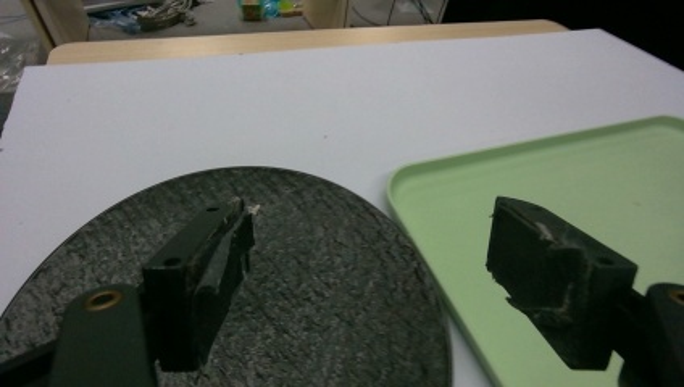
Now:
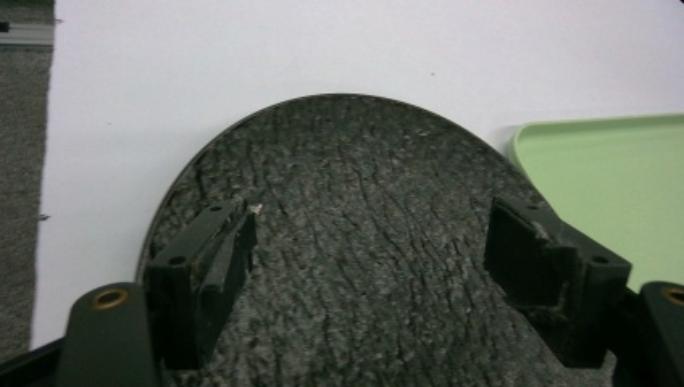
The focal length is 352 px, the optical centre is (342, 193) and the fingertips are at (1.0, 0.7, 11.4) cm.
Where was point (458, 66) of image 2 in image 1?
[353, 126]
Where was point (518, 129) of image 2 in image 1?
[394, 171]
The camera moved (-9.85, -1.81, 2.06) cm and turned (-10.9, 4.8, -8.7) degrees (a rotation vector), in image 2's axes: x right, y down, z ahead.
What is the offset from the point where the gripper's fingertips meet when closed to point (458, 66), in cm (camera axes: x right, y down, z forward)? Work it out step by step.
Match in image 1: (353, 126)
Lens distortion: small
With the camera's turn undone = (353, 126) rotated by (10.9, -4.8, 8.7) degrees = (339, 54)
Parallax in x = 339 - 458 = -119 px
Pixels from centre = 339 - 342 = -3 px
Depth = (focal length * move right - pixels from centre * move ahead) / parallax = (352 * (-9.85) - (-3) * 2.06) / (-119) = (-3467.2 - (-6.18)) / (-119) = -3461.02 / (-119) = 29.1 cm
Right of the camera = (x - centre x) * depth / focal length = (458 - 342) * 29.1 / 352 = 9.6 cm
Down from the camera = (y - centre y) * depth / focal length = (66 - 193) * 29.1 / 352 = -10.5 cm
Offset = (right, down, depth) - fingertips = (9.6, -10.5, 29.1) - (1.0, 0.7, 11.4) = (8.6, -11.2, 17.7) cm
Would closing now pinch that exact spot? no
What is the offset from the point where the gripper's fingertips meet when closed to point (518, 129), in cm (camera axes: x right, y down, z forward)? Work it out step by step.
Match in image 1: (394, 171)
Lens distortion: small
With the camera's turn undone = (394, 171) rotated by (10.9, -4.8, 8.7) degrees = (373, 109)
Parallax in x = 373 - 518 = -145 px
Pixels from centre = 373 - 342 = 31 px
Depth = (focal length * move right - pixels from centre * move ahead) / parallax = (352 * (-9.85) - 31 * 2.06) / (-145) = (-3467.2 - 63.86) / (-145) = -3531.06 / (-145) = 24.4 cm
Right of the camera ~ 12.4 cm
Down from the camera ~ -4.5 cm
Offset = (right, down, depth) - fingertips = (12.4, -4.5, 24.4) - (1.0, 0.7, 11.4) = (11.4, -5.2, 13.0) cm
Would closing now pinch that exact spot? no
